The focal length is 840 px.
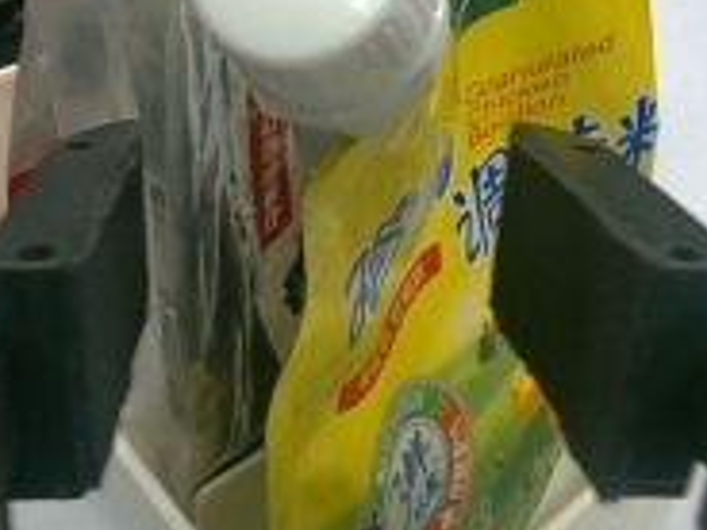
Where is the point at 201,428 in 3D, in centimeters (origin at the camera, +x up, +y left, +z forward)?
(-3.5, 3.3, 17.8)

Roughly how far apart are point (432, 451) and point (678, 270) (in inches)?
3.79

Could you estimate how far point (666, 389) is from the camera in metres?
0.084

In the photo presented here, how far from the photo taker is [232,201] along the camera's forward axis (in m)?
0.161

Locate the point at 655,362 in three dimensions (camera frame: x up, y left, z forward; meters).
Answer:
(-0.009, -0.028, 0.083)

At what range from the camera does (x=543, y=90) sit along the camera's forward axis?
16.5cm

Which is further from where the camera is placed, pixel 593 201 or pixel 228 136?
pixel 228 136

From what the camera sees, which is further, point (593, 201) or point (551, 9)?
point (551, 9)

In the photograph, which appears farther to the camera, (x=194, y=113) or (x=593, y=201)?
(x=194, y=113)

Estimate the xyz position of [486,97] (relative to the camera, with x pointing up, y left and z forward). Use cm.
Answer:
(3.2, -2.5, 16.0)

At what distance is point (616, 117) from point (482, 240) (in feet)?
0.122

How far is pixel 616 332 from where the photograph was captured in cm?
8.5

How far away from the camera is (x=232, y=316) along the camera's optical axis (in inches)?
6.88

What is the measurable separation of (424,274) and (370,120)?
4.4 cm

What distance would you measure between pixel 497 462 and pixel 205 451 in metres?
0.062

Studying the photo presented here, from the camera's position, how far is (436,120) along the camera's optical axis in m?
0.142

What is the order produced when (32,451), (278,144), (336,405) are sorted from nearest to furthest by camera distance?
(32,451)
(336,405)
(278,144)

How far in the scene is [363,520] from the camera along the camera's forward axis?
0.487 ft

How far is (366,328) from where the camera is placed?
0.140 meters

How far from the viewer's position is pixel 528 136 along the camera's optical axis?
0.352 feet

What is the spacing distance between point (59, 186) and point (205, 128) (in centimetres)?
6.3

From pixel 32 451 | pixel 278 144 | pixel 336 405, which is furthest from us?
pixel 278 144
